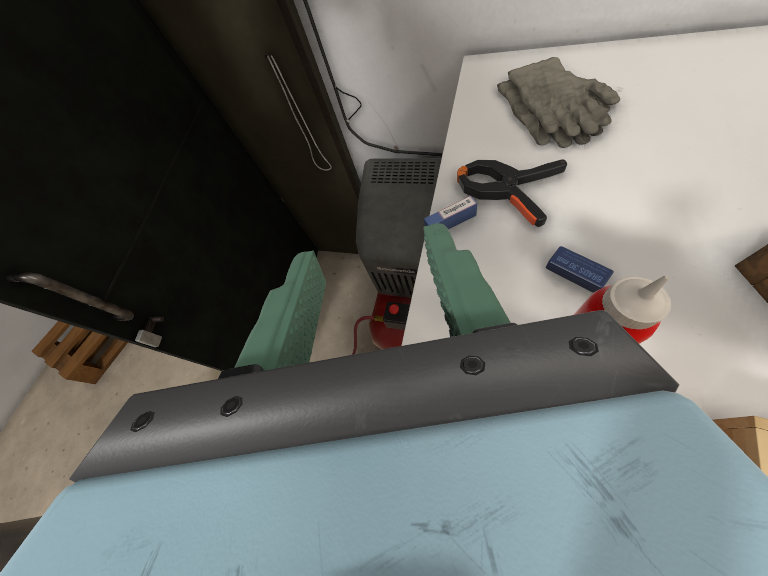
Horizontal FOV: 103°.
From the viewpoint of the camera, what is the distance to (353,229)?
139.4cm

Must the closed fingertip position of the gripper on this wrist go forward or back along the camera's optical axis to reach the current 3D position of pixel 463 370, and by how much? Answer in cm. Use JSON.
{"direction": "back", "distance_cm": 9.3}

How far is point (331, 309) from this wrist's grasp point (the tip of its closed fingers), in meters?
1.357

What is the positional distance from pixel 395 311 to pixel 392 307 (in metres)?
0.015

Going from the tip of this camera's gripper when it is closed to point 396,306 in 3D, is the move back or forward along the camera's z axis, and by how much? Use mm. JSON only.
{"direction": "forward", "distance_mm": 679}

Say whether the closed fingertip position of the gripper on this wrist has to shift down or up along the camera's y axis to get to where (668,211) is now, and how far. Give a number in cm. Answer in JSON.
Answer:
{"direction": "up", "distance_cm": 9.0}

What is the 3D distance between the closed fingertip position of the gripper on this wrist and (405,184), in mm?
758

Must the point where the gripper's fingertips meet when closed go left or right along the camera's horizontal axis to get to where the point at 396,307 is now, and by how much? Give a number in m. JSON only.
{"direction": "right", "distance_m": 0.040}

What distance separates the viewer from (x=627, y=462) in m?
0.040

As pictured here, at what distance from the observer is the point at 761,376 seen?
1.045 feet

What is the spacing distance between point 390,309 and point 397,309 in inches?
0.76

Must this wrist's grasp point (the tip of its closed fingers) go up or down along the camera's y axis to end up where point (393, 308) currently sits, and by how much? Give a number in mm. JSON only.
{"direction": "down", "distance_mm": 72}

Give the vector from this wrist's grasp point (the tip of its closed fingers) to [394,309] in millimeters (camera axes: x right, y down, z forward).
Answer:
(34, 75, 676)

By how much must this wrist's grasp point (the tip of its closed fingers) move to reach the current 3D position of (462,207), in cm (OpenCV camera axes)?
(12.5, -10.6, 30.9)

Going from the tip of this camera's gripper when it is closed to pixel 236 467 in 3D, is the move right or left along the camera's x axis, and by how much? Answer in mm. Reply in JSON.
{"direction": "left", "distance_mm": 19}

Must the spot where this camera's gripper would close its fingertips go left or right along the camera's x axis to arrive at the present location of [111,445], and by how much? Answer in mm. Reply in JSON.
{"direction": "left", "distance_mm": 50}

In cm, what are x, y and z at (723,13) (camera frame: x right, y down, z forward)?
(60.8, -49.1, 54.3)

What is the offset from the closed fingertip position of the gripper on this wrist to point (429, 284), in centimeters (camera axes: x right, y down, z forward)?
(7.3, 1.1, 29.6)

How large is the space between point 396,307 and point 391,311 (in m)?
0.018

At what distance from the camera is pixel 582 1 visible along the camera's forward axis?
1.875ft
